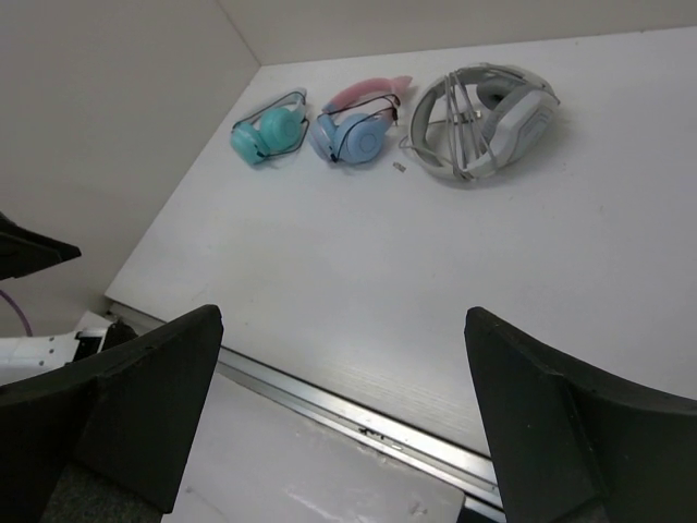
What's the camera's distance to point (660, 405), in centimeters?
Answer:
The camera is 6.3 cm from point (660, 405).
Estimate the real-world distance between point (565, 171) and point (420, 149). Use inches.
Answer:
It comes to 8.4 in.
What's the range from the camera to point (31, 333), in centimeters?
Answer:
Estimated at 78.6 cm.
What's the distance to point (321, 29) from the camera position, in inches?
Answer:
It's 37.2 in away.
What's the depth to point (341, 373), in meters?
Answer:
Roughly 0.582 m.
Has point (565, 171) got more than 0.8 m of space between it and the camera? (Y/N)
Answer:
N
